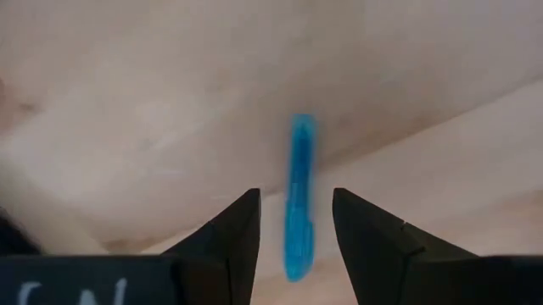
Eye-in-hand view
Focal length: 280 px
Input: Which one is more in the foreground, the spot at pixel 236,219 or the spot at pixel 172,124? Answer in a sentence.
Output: Of the spot at pixel 172,124 and the spot at pixel 236,219, the one nearer the lens is the spot at pixel 236,219.
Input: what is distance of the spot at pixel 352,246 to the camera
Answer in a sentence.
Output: The camera sees the spot at pixel 352,246 at a depth of 8.6cm.
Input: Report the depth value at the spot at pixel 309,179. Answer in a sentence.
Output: The distance from the camera to the spot at pixel 309,179 is 13.3cm.
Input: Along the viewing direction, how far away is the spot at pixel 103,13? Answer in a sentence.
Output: The spot at pixel 103,13 sits 11.3cm from the camera.
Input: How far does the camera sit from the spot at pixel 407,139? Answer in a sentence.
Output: The range from the camera to the spot at pixel 407,139 is 11.8cm.
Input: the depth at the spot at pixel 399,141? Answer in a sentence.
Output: The range from the camera to the spot at pixel 399,141 is 11.9cm.
